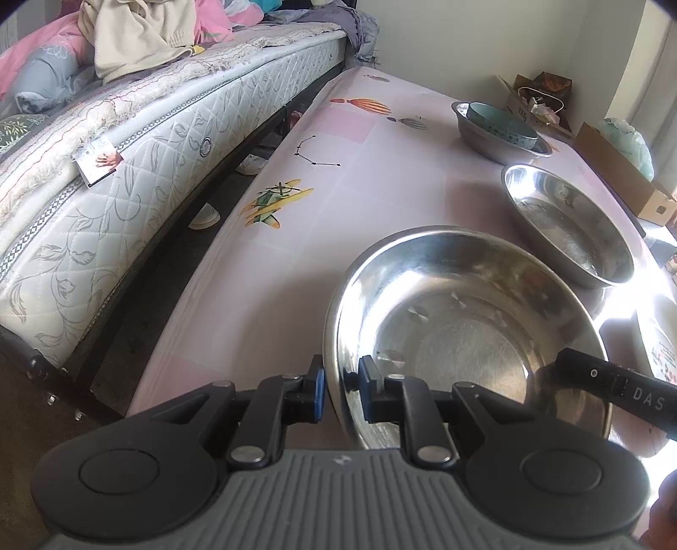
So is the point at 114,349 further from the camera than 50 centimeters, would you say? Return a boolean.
True
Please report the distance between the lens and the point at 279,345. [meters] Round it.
0.18 meters
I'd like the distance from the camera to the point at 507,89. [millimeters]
1457 millimeters
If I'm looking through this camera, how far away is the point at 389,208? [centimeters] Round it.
28 centimeters
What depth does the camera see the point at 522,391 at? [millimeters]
177 millimeters
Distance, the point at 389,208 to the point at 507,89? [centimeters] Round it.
192 centimeters
